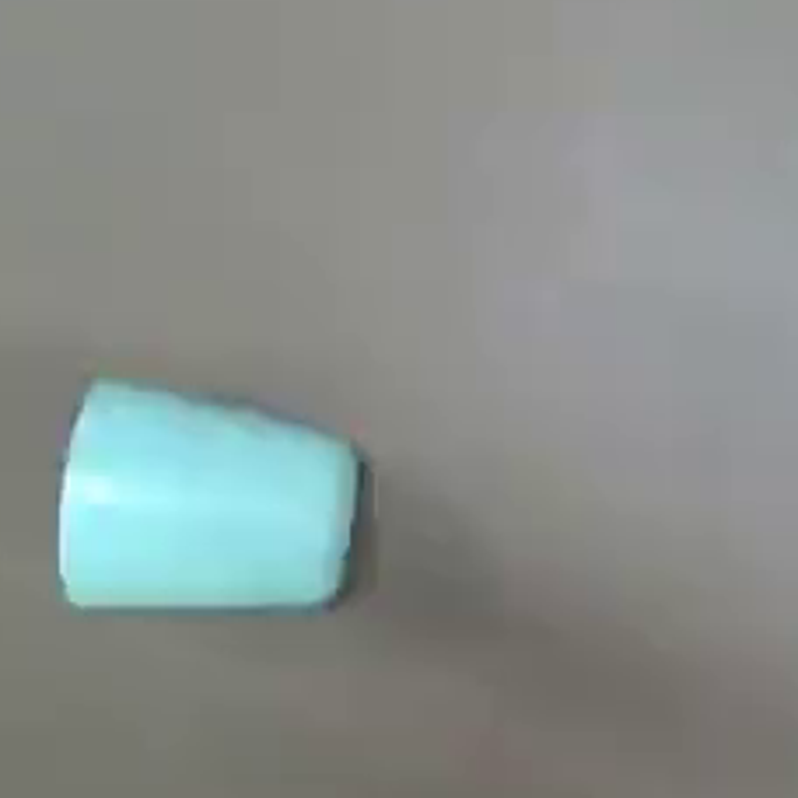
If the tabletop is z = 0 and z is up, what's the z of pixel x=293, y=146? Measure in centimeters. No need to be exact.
0
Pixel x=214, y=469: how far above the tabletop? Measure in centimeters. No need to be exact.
5
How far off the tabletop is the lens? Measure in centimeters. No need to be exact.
47
